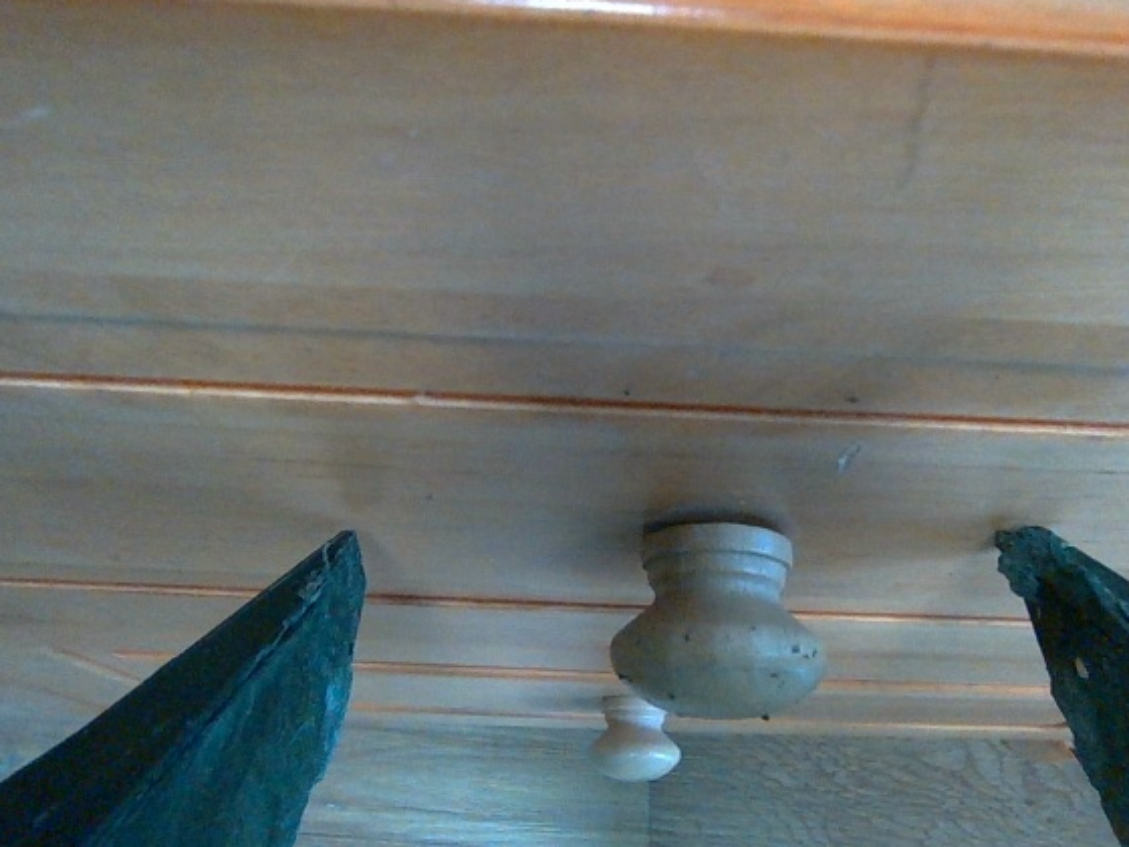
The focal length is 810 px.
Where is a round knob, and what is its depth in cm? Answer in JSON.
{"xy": [634, 751], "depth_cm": 21.6}
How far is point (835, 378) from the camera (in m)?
0.068
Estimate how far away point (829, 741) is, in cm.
40.1
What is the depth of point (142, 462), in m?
0.085
